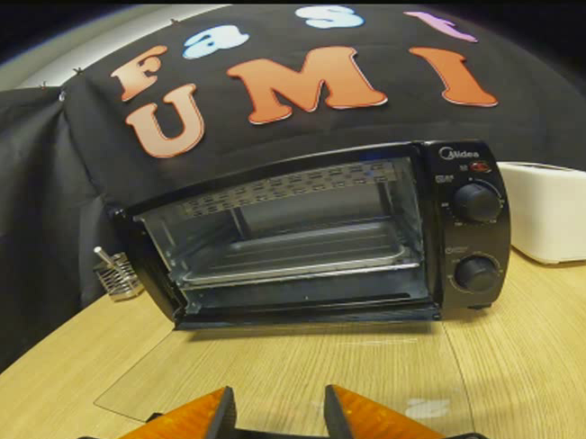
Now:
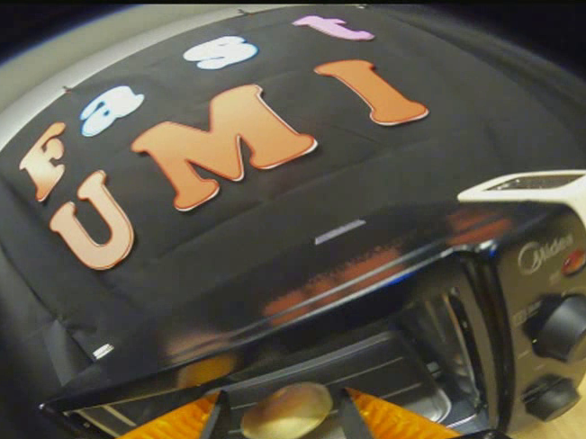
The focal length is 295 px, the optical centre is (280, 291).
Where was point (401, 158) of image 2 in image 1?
[454, 133]
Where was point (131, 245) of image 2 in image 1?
[198, 141]
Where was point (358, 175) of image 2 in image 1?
[412, 135]
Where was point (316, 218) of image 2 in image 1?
hidden
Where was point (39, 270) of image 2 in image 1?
[101, 152]
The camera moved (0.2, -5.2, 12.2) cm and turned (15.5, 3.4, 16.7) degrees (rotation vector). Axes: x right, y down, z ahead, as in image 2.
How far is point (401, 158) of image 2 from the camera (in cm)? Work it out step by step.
Match in image 1: (454, 133)
Lens distortion: too large to triangulate
Estimated depth: about 57.8 cm
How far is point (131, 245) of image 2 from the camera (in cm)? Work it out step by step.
Match in image 1: (198, 141)
Lens distortion: too large to triangulate
Estimated depth: about 69.5 cm
